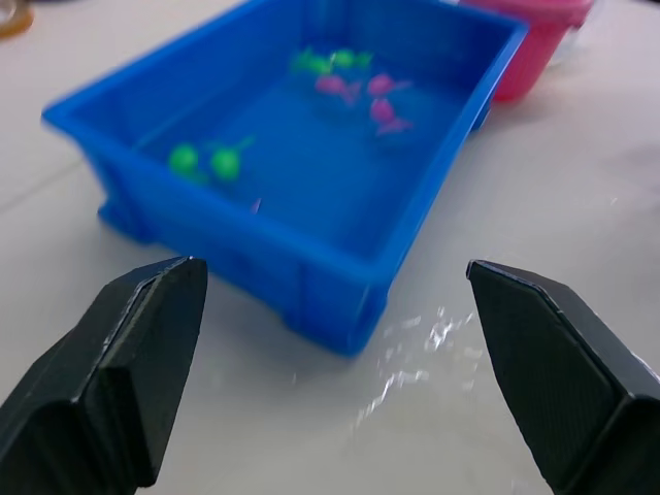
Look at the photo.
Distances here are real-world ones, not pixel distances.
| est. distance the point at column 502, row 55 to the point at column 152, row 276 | 0.306m. |
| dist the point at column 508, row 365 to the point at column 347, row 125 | 0.266m. |
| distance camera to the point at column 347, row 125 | 0.316m. |
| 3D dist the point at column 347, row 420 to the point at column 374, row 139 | 0.202m. |
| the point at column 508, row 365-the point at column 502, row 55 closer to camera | The point at column 508, row 365. |
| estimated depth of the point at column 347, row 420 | 0.191m. |
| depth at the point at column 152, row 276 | 0.073m. |
